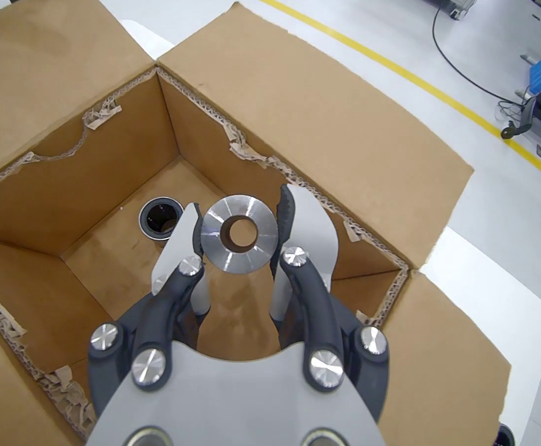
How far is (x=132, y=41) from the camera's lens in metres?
0.20

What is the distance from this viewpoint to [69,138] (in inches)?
7.22

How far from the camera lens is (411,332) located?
0.18 m

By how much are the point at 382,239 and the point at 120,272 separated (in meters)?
0.30

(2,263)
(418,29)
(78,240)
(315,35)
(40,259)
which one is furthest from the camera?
(418,29)

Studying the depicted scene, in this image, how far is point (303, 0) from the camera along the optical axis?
64.91 inches

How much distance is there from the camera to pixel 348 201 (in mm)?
194

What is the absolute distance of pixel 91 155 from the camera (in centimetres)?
21.3

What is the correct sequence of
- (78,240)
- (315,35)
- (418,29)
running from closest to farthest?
(78,240) < (315,35) < (418,29)

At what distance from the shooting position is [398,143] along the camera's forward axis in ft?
0.70

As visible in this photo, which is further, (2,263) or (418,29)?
(418,29)

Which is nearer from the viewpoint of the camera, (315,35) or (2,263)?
(2,263)

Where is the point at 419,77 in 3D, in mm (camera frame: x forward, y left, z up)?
(1582, -1039, 1008)

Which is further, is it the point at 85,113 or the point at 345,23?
the point at 345,23

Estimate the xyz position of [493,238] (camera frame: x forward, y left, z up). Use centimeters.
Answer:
(123.6, -114.5, -8.0)

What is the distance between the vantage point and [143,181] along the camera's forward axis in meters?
0.32

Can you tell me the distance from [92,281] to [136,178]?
0.467 feet

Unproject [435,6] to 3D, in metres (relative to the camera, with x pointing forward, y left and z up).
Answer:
(1.985, -1.563, 2.004)

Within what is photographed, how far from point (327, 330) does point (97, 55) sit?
27.8 cm

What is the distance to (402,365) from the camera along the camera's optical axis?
0.558 feet

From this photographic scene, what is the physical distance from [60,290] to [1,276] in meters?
0.07

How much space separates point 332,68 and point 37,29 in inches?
10.74

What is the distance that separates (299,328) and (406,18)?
2700 mm
